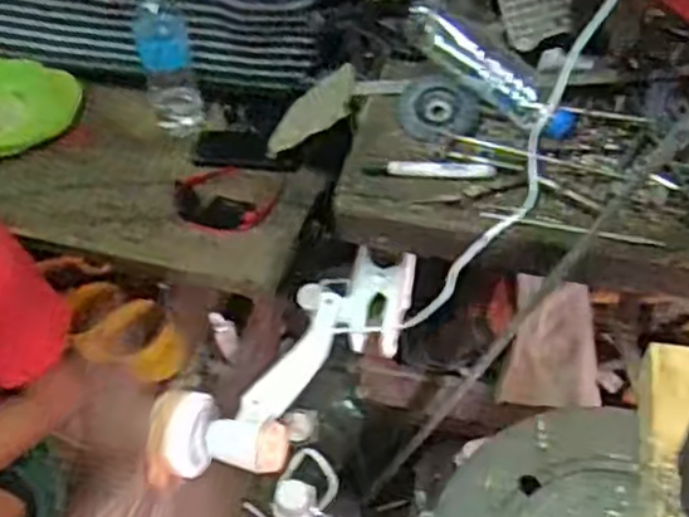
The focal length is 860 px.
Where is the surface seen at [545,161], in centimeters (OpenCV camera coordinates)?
(20.7, -10.0, 87.5)

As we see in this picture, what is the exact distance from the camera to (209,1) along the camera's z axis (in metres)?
1.346

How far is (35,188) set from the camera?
1.418 m

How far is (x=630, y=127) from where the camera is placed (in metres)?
0.896

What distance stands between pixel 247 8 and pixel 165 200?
13.05 inches

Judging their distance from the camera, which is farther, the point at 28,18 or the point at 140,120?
the point at 28,18

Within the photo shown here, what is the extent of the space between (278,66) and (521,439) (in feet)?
3.115

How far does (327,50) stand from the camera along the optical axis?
1.397 metres

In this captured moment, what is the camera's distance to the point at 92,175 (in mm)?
1422

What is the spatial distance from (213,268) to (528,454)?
0.844 metres

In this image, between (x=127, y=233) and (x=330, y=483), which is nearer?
(x=330, y=483)

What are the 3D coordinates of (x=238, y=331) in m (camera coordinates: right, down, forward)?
(-0.162, 0.112, 1.345)

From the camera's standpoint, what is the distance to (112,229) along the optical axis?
4.737 ft

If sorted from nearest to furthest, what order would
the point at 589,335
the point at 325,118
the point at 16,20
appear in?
the point at 589,335
the point at 325,118
the point at 16,20

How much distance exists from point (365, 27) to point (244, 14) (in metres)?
0.190

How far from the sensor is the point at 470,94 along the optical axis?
943 millimetres

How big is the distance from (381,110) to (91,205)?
2.175 ft

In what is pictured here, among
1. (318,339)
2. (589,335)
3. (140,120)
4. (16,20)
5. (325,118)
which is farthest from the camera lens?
(16,20)

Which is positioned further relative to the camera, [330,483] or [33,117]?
[33,117]

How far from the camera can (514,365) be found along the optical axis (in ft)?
3.464

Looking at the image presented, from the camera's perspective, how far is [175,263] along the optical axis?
141.5cm

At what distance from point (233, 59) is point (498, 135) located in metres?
0.598

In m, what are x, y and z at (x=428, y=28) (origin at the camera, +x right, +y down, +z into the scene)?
(0.095, -0.260, 0.970)
